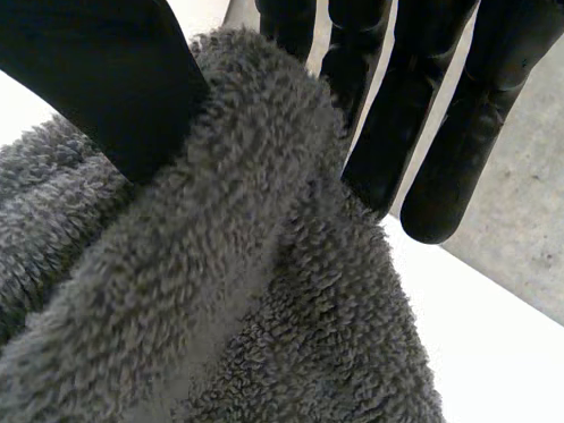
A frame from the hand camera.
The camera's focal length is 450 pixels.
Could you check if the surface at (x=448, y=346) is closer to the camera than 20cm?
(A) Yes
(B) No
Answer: B
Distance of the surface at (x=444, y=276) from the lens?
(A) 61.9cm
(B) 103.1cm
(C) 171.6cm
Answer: A
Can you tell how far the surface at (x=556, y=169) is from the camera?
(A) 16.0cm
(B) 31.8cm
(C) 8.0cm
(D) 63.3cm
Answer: D
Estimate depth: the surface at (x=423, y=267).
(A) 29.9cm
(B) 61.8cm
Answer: B
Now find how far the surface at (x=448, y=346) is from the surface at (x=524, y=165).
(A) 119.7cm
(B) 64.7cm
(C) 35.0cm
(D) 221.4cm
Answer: C
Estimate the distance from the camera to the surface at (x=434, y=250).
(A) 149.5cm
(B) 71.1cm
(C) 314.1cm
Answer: B
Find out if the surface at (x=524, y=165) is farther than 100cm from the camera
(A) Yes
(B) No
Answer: B
